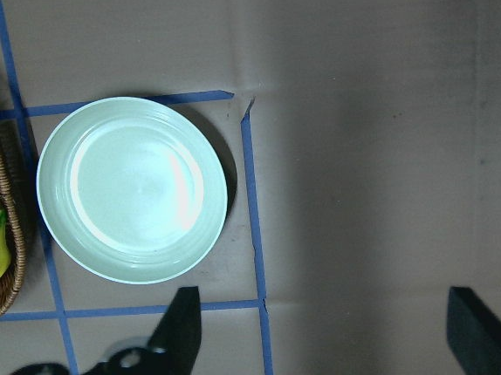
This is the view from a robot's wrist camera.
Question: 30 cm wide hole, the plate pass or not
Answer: yes

